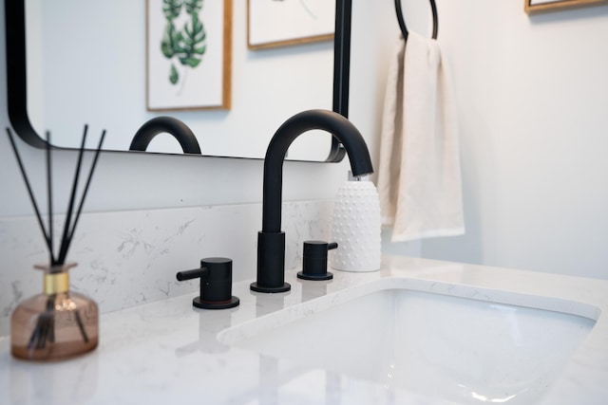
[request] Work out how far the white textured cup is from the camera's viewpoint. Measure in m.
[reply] About 1.155 m.
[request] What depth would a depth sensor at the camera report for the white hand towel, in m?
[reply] About 1.445 m.
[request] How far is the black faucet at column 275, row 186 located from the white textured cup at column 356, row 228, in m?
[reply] About 0.192 m.
